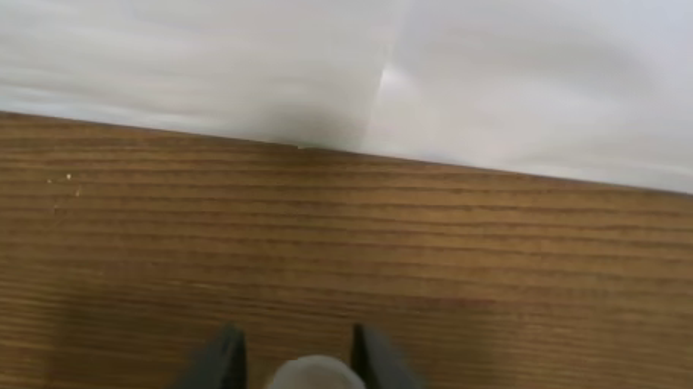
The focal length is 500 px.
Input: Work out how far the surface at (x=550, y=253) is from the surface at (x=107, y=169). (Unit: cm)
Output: 22.9
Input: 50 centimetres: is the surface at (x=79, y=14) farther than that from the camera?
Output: No.
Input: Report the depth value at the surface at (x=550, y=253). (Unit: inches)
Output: 10.0
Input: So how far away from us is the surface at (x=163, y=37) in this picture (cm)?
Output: 22.0
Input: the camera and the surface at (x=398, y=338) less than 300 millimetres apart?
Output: Yes.
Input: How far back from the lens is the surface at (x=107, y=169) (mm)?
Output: 247
